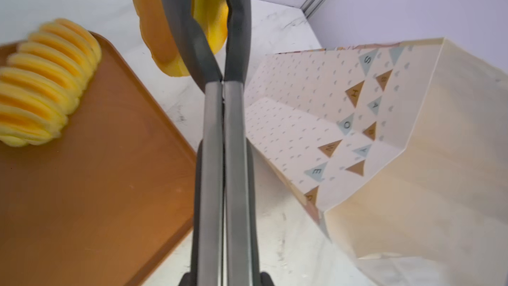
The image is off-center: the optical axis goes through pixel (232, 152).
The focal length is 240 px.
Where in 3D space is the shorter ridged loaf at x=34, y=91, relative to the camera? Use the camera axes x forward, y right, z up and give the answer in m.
(0.221, -0.176, 0.052)
